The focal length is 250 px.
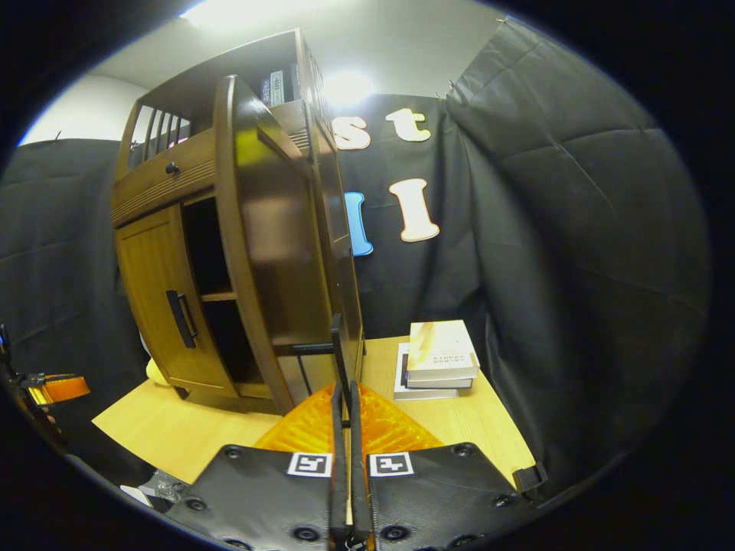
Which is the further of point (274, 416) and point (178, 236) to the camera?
point (274, 416)

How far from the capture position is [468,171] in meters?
0.940

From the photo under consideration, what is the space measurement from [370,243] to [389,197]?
9.58 inches

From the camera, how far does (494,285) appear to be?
0.852 m

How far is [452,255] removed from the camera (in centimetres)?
99.7

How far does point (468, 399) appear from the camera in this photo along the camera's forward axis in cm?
47.7

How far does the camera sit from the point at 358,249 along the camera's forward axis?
101.0 centimetres

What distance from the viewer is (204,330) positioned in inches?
16.55

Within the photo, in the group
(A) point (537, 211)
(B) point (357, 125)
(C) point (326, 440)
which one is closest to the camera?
(C) point (326, 440)

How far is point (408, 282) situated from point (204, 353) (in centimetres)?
81.9

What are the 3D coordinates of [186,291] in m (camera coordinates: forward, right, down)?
(0.397, -0.363, 0.036)

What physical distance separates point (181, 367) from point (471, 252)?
44.16 inches

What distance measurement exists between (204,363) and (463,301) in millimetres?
979

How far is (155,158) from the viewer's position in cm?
31.4

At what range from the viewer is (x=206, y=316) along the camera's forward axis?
1.395 feet

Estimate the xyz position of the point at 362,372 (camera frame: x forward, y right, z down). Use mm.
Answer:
(661, -10, 317)

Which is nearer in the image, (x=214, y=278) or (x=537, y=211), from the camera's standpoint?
(x=214, y=278)

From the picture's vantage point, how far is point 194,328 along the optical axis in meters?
0.412

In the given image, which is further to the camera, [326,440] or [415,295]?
[415,295]

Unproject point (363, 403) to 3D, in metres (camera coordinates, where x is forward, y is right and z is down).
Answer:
(0.107, -0.001, 0.072)

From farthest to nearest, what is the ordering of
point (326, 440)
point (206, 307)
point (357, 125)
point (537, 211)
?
point (357, 125)
point (537, 211)
point (206, 307)
point (326, 440)

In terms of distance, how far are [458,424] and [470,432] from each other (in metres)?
0.040

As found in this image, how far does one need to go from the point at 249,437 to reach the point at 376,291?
31.20 inches
